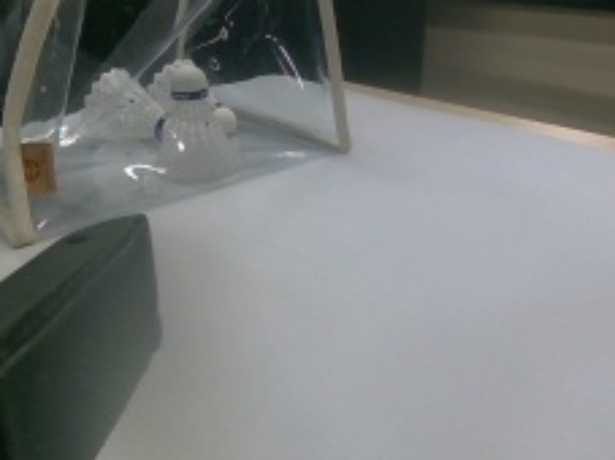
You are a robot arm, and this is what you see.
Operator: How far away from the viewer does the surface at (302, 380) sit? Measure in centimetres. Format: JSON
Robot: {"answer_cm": 23.9}
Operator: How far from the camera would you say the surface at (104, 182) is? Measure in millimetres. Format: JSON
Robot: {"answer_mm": 404}
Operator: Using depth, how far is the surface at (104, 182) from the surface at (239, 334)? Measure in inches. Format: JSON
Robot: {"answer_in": 7.3}
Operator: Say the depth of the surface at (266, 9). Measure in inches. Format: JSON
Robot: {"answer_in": 16.1}
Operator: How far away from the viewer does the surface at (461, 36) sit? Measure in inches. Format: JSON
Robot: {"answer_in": 63.7}
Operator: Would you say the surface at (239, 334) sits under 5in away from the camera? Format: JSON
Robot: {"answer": false}
